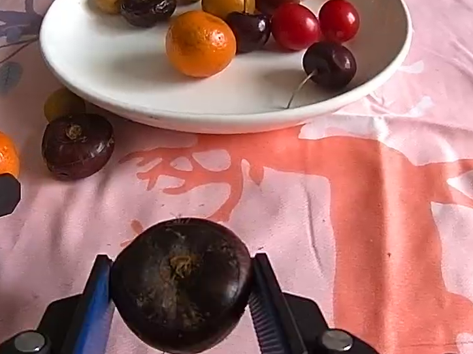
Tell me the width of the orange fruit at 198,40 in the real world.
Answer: 4.0 cm.
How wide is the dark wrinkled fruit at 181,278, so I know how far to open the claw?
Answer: 4.0 cm.
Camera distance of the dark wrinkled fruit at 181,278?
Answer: 10.6 cm.
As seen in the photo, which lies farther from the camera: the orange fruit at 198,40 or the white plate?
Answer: The white plate.
